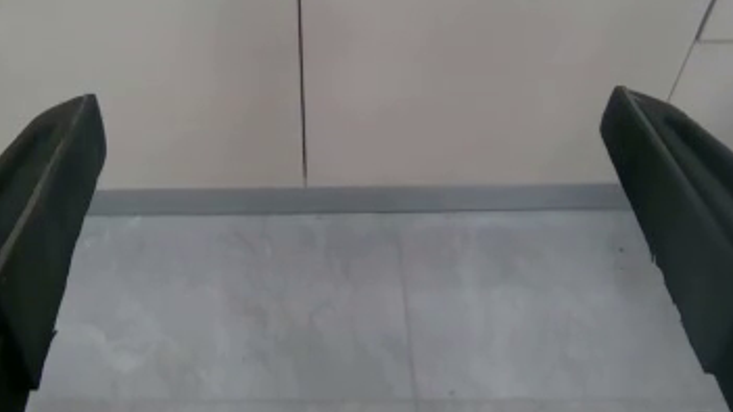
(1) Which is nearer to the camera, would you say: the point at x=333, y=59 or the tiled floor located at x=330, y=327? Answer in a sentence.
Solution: Measured from the camera, the closer of the point at x=333, y=59 and the tiled floor located at x=330, y=327 is the point at x=333, y=59.
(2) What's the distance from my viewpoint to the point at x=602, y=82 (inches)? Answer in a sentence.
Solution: The range from the camera to the point at x=602, y=82 is 30.8 in.
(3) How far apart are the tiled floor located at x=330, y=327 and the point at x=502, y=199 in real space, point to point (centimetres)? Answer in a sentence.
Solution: The real-world distance between the tiled floor located at x=330, y=327 and the point at x=502, y=199 is approximately 31.1 cm.
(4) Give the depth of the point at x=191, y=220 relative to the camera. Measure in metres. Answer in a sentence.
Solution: From where the picture was taken, the point at x=191, y=220 is about 0.967 m away.
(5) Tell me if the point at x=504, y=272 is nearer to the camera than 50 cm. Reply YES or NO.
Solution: NO
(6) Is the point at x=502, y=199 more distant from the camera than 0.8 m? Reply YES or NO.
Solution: YES
